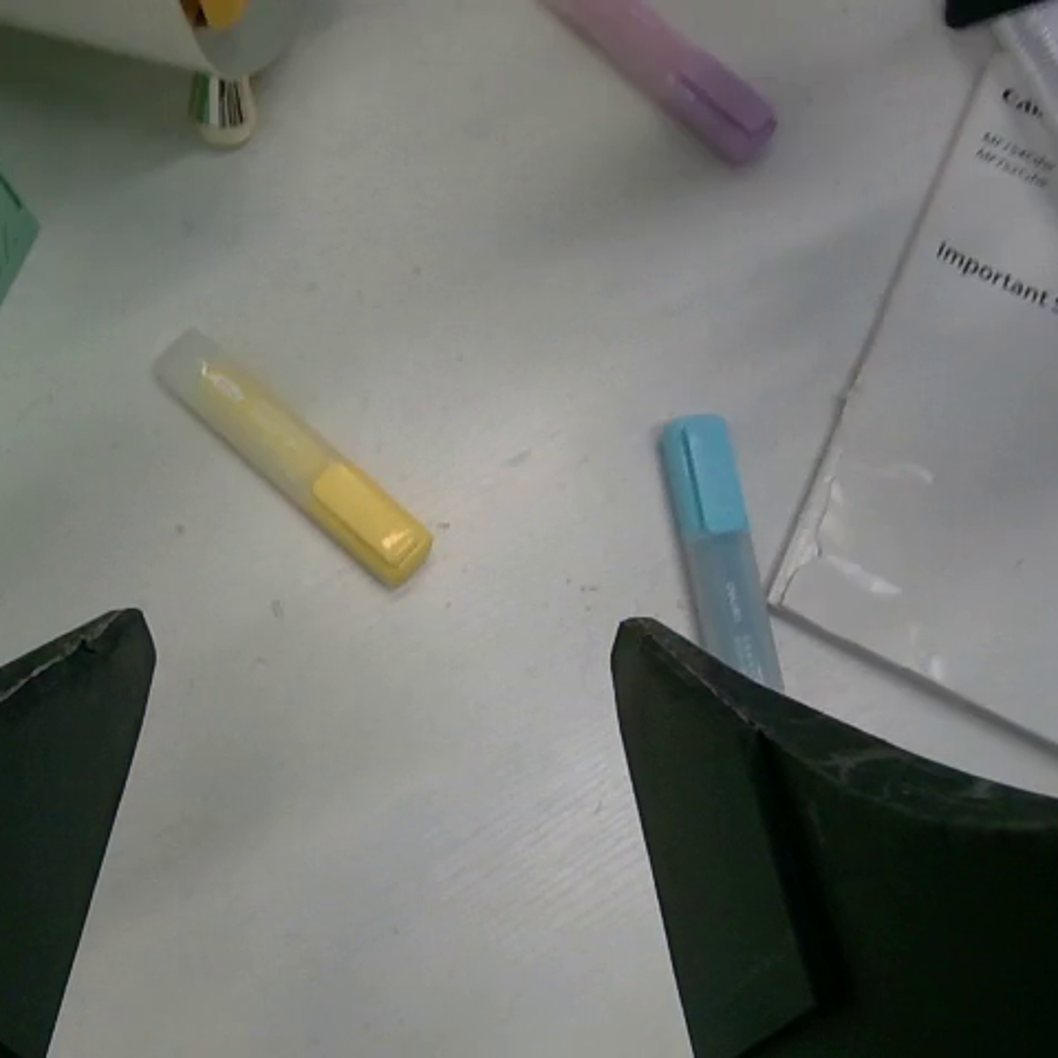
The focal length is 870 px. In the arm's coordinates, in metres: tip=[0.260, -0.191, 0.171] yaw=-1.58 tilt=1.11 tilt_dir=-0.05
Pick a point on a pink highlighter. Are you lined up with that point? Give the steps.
Pink highlighter: pixel (702, 93)
Where the gripper would land if it went straight down: (363, 685)
Gap right in the image ≈ 0.128 m
Gap up in the image ≈ 0.227 m
Image right, in the arm's axes = (cos(yaw), sin(yaw)) = (cos(-1.58), sin(-1.58)) = (-0.009, -1.000)
Image up, in the arm's axes = (-sin(yaw), cos(yaw)) = (1.000, -0.009)
Move = gap right × image right + gap up × image up = 0.128 × (-0.009, -1.000) + 0.227 × (1.000, -0.009) = (0.226, -0.130) m
New position = tip + move = (0.260, -0.191) + (0.226, -0.130) = (0.486, -0.321) m
Distance to move = √(0.226² + (-0.130)²) = 0.261 m
Lined up (within 0.02 m)? 0.261 ≥ 0.02, so no
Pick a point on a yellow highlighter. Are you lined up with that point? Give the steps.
Yellow highlighter: pixel (228, 397)
Where the gripper would land if it went straight down: (363, 685)
Gap right in the image ≈ -0.050 m
Gap up in the image ≈ 0.099 m
Image right, in the arm's axes = (cos(yaw), sin(yaw)) = (cos(-1.58), sin(-1.58)) = (-0.009, -1.000)
Image up, in the arm's axes = (-sin(yaw), cos(yaw)) = (1.000, -0.009)
Move = gap right × image right + gap up × image up = -0.050 × (-0.009, -1.000) + 0.099 × (1.000, -0.009) = (0.099, 0.049) m
New position = tip + move = (0.260, -0.191) + (0.099, 0.049) = (0.359, -0.142) m
Distance to move = √(0.099² + 0.049²) = 0.110 m
Lined up (within 0.02 m)? 0.110 ≥ 0.02, so no
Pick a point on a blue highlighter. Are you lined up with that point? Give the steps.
Blue highlighter: pixel (697, 450)
Where the gripper would land if it went straight down: (363, 685)
Gap right in the image ≈ 0.116 m
Gap up in the image ≈ 0.082 m
Image right, in the arm's axes = (cos(yaw), sin(yaw)) = (cos(-1.58), sin(-1.58)) = (-0.009, -1.000)
Image up, in the arm's axes = (-sin(yaw), cos(yaw)) = (1.000, -0.009)
Move = gap right × image right + gap up × image up = 0.116 × (-0.009, -1.000) + 0.082 × (1.000, -0.009) = (0.081, -0.117) m
New position = tip + move = (0.260, -0.191) + (0.081, -0.117) = (0.341, -0.308) m
Distance to move = √(0.081² + (-0.117)²) = 0.142 m
Lined up (within 0.02 m)? 0.142 ≥ 0.02, so no
